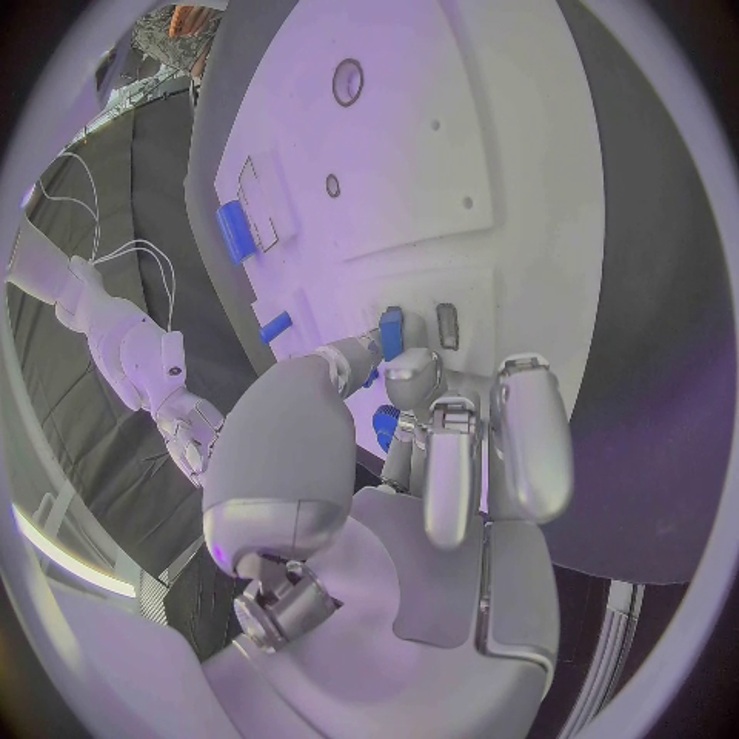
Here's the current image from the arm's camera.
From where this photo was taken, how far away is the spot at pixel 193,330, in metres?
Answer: 0.836
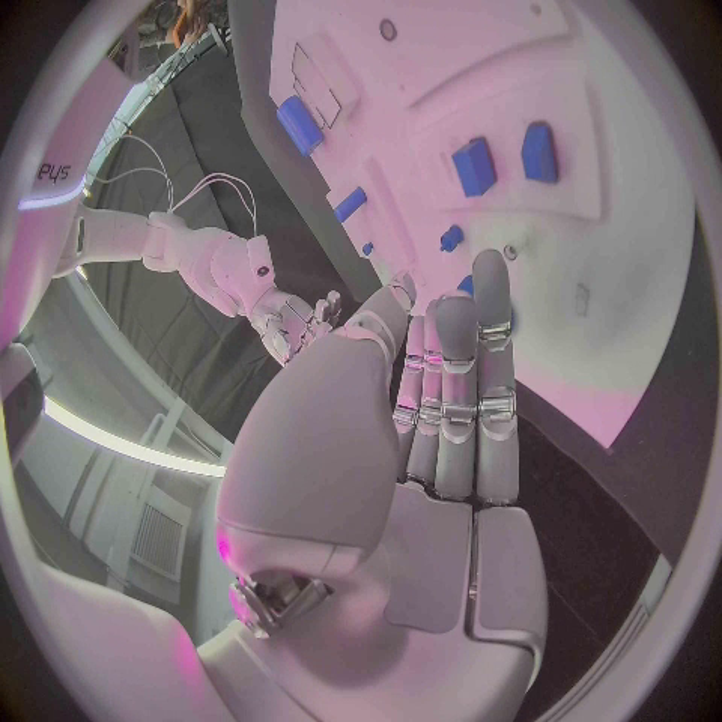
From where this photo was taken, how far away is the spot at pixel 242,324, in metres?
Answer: 1.119
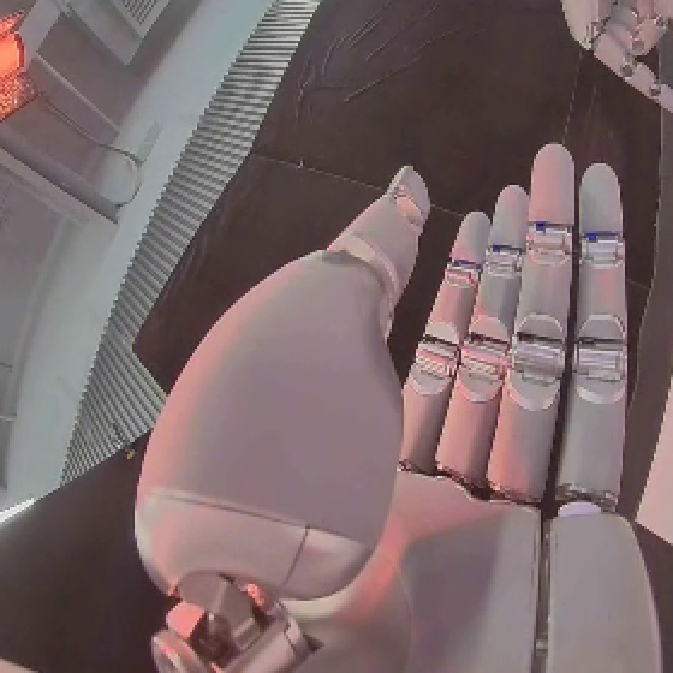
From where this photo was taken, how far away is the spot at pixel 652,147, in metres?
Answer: 0.496
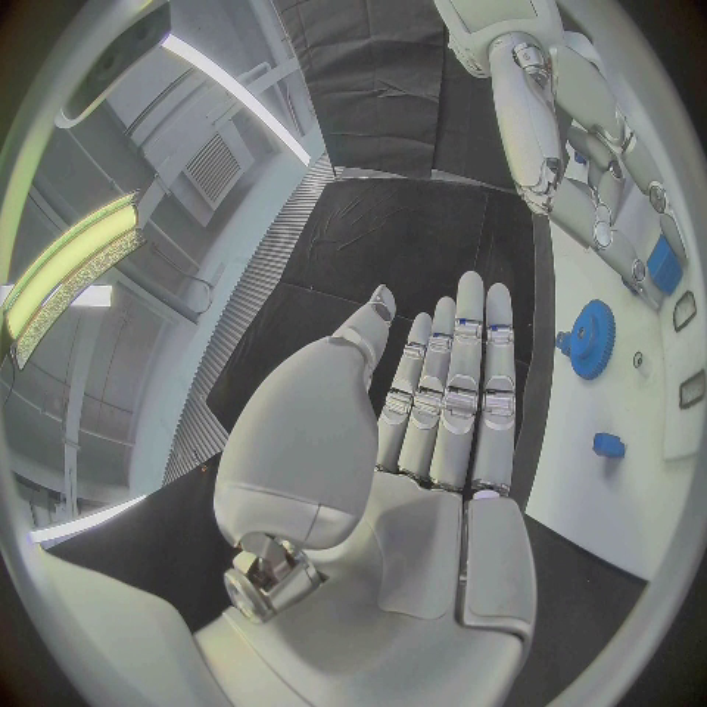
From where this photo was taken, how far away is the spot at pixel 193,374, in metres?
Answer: 1.173
